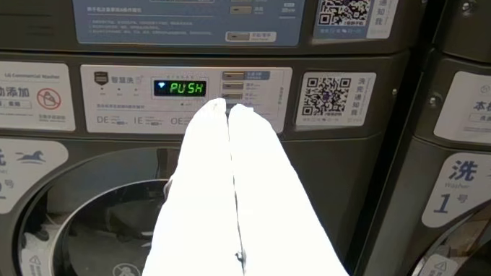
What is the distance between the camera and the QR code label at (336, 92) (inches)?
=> 26.1
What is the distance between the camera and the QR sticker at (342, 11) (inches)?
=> 23.3
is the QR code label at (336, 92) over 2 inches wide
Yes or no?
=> yes
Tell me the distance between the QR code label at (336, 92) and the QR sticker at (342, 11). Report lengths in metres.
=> 0.117
